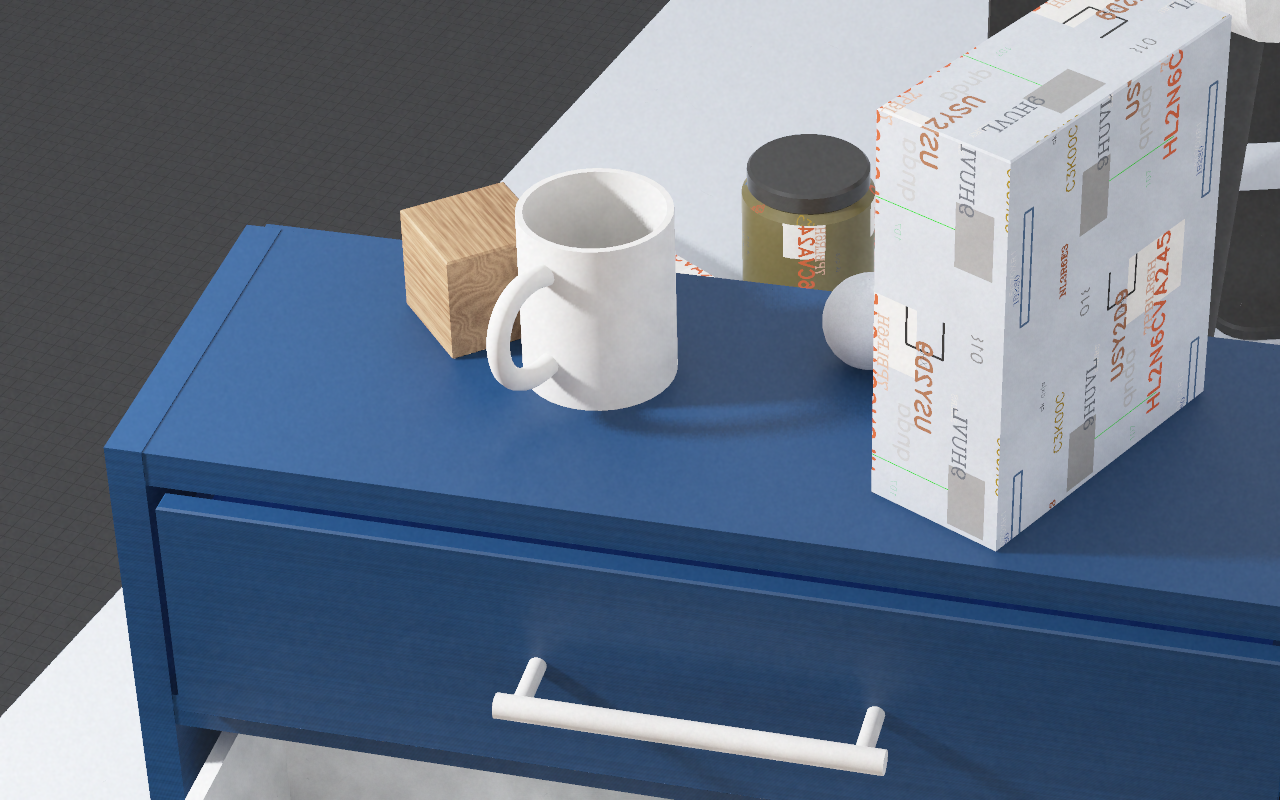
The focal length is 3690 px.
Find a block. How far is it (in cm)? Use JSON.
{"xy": [460, 264], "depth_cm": 160.5}
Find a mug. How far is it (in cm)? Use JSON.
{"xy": [591, 292], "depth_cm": 156.1}
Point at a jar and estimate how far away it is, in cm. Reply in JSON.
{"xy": [807, 213], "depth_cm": 236.0}
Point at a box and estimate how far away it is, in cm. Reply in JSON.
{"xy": [1044, 256], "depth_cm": 144.6}
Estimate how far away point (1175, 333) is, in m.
1.555
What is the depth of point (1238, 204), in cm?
249.3
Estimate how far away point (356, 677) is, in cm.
160.4
